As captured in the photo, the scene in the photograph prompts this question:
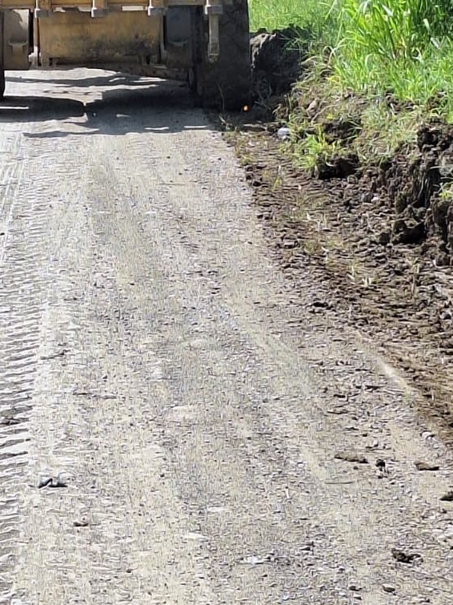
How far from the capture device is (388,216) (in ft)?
24.7

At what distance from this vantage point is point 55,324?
572 centimetres

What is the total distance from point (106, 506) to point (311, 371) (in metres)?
1.39

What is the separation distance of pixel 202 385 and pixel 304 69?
6608 millimetres

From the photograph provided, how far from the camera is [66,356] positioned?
5342 mm

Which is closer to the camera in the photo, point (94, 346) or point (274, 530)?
point (274, 530)

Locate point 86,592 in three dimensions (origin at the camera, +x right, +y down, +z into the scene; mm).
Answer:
(-360, 741, 3607)

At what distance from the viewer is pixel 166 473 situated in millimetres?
4331

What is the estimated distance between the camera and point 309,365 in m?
5.33

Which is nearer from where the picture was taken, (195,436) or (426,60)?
(195,436)

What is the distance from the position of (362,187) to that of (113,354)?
10.2 feet

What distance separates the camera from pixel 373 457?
4470 millimetres

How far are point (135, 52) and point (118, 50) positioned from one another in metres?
0.17

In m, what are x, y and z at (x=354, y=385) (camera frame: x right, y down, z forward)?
(0.47, 0.30, 5.13)

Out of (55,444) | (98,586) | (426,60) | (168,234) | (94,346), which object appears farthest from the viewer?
(426,60)

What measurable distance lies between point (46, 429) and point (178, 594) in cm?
117

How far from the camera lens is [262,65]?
1211 centimetres

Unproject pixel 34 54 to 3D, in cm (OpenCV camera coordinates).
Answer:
(-155, -200, 1093)

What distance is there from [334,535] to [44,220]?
12.8ft

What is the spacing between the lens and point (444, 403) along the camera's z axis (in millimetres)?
4960

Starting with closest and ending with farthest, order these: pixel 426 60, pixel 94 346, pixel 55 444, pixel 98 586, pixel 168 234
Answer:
pixel 98 586 → pixel 55 444 → pixel 94 346 → pixel 168 234 → pixel 426 60

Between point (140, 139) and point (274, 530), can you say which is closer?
point (274, 530)

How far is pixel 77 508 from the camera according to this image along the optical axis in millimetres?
4073
